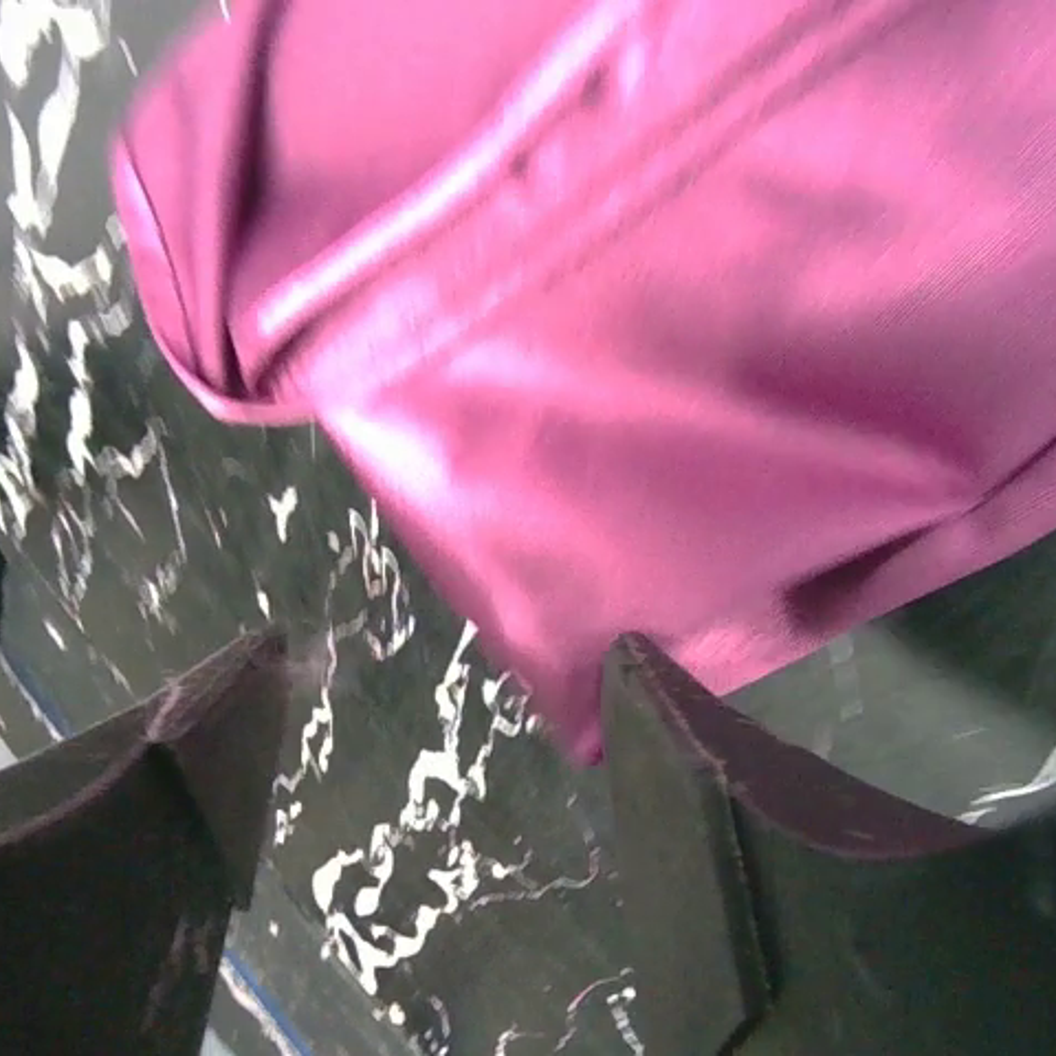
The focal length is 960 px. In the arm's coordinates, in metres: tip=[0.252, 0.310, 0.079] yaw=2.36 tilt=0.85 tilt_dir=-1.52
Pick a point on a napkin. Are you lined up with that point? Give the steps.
Napkin: pixel (788, 333)
Going straight down, the gripper lands at: (604, 564)
Error right in the image ≈ 0.030 m
Error up in the image ≈ 0.045 m
Image right, in the arm's axes = (cos(yaw), sin(yaw)) = (cos(2.36), sin(2.36)) = (-0.710, 0.704)
Image up, in the arm's axes = (-sin(yaw), cos(yaw)) = (-0.704, -0.710)
Move = error right × image right + error up × image up = 0.030 × (-0.710, 0.704) + 0.045 × (-0.704, -0.710) = (-0.053, -0.011) m
New position = tip + move = (0.252, 0.310) + (-0.053, -0.011) = (0.199, 0.299) m
Length of the move = √((-0.053)² + (-0.011)²) = 0.054 m
Lined up (within 0.02 m)? 0.054 ≥ 0.02, so no
